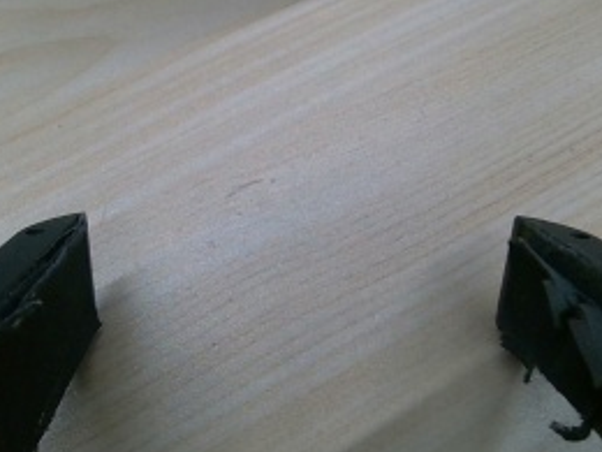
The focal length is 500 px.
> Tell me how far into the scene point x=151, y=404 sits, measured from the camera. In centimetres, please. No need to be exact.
9
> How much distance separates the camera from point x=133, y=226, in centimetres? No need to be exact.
11
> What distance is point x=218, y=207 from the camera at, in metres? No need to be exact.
0.11
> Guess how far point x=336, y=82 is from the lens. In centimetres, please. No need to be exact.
13
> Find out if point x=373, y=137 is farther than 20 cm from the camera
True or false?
false
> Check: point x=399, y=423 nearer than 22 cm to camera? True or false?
true
